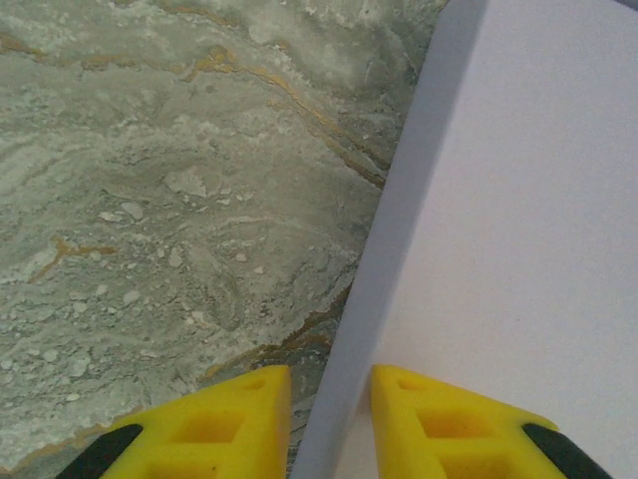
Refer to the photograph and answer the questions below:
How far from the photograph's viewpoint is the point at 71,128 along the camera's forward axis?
0.096 metres

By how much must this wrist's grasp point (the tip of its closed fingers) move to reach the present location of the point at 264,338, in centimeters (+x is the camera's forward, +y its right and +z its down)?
(3.1, -2.0, -0.4)

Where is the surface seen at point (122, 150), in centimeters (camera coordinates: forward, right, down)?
(10.1, -5.2, -2.3)

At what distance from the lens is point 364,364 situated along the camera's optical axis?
9.5 cm

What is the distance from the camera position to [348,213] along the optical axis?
0.127 metres

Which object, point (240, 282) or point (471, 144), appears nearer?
point (471, 144)

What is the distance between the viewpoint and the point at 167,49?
101 millimetres

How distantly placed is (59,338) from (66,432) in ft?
0.090

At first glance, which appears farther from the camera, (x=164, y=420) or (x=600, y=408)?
(x=600, y=408)

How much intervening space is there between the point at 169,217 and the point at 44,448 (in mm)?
72

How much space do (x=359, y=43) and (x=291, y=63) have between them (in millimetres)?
23

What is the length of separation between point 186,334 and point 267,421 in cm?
5.8

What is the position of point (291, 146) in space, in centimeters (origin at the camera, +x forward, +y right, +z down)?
(11.7, -1.0, -2.8)

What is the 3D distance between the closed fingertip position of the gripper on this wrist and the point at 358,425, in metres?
0.012

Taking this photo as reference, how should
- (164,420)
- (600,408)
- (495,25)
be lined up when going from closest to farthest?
(164,420), (495,25), (600,408)

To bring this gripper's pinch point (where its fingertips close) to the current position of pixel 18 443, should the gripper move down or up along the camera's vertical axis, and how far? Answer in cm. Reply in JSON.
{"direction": "down", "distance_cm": 1.9}

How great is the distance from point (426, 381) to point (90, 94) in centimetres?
10.4

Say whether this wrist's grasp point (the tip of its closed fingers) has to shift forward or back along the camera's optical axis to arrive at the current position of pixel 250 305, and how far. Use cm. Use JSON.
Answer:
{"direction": "forward", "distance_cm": 2.7}

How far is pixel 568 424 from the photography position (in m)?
0.113

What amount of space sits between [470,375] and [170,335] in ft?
0.274

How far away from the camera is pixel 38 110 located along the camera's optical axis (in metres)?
0.093

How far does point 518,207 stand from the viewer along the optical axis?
0.100 meters

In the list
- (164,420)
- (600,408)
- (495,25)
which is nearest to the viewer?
(164,420)

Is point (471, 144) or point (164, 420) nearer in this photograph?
point (164, 420)

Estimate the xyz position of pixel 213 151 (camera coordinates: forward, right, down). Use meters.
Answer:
(0.109, -0.031, -0.025)

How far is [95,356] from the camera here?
4.19 inches

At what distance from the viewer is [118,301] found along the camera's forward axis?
4.19 inches
